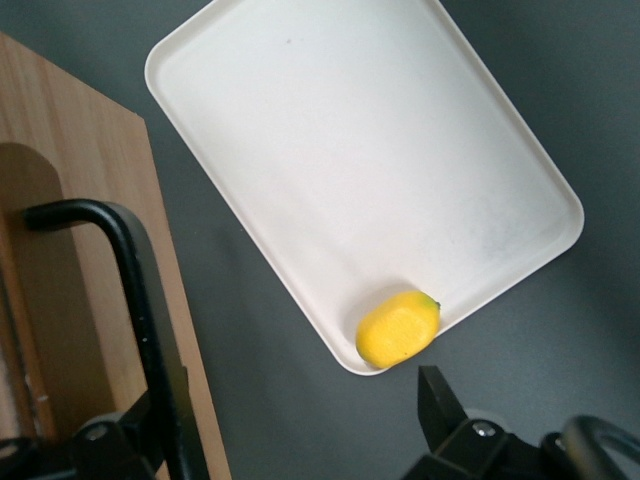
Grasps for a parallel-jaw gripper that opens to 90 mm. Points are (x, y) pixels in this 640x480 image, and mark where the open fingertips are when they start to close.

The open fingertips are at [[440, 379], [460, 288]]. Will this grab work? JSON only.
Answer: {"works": false, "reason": "misses"}

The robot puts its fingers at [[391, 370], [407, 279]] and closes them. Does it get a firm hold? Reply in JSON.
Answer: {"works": true}

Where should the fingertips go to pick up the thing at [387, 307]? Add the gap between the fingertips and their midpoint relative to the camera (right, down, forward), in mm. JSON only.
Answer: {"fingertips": [[350, 312], [440, 334]], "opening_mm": 86, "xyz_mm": [66, 77, 360]}

